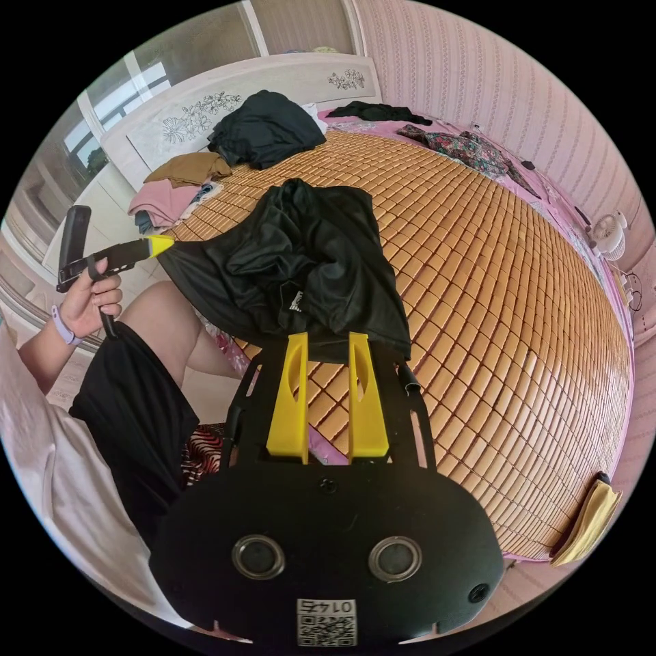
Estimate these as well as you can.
nearer of the spot at pixel (320, 477) and the spot at pixel (257, 420): The spot at pixel (320, 477)
viewer distance to the spot at pixel (300, 487): 42 millimeters
the spot at pixel (393, 475) observed depth: 44 millimeters
the spot at pixel (269, 487) depth estimate: 42 millimeters
distance between the spot at pixel (320, 477) and the spot at pixel (393, 475): 21 millimeters
